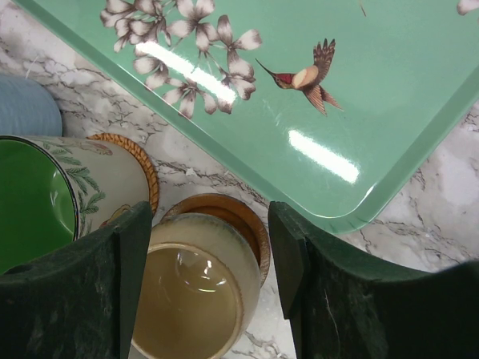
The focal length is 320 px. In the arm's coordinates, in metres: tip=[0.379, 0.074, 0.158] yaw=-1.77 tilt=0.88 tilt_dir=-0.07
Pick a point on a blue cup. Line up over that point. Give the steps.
Blue cup: at (6, 104)
Where the gripper would land: (238, 185)
Error right in the image ≈ -0.174 m
Error up in the image ≈ 0.067 m
Image right, in the arm's axes = (cos(yaw), sin(yaw)) = (cos(-1.77), sin(-1.77)) = (-0.198, -0.980)
Image up, in the arm's axes = (-sin(yaw), cos(yaw)) = (0.980, -0.198)
Move = error right · image right + error up · image up = -0.174 · (-0.198, -0.980) + 0.067 · (0.980, -0.198) = (0.100, 0.157) m
New position = tip + move = (0.379, 0.074) + (0.100, 0.157) = (0.479, 0.231) m
Distance to move = √(0.100² + 0.157²) = 0.186 m
Lined up already (within 0.02 m)? 0.186 ≥ 0.02, so no
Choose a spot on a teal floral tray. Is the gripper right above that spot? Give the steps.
Teal floral tray: at (328, 136)
Where the gripper would land: (238, 185)
Error right in the image ≈ 0.078 m
Error up in the image ≈ 0.042 m
Image right, in the arm's axes = (cos(yaw), sin(yaw)) = (cos(-1.77), sin(-1.77)) = (-0.198, -0.980)
Image up, in the arm's axes = (-sin(yaw), cos(yaw)) = (0.980, -0.198)
Move = error right · image right + error up · image up = 0.078 · (-0.198, -0.980) + 0.042 · (0.980, -0.198) = (0.026, -0.085) m
New position = tip + move = (0.379, 0.074) + (0.026, -0.085) = (0.405, -0.011) m
Distance to move = √(0.026² + (-0.085)²) = 0.089 m
Lined up (within 0.02 m)? 0.089 ≥ 0.02, so no
